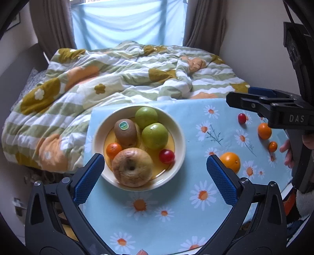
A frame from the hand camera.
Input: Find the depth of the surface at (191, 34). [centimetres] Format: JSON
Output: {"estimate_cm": 111}
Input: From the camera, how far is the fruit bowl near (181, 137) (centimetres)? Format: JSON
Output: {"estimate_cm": 25}
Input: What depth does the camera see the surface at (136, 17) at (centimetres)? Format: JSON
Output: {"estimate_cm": 97}
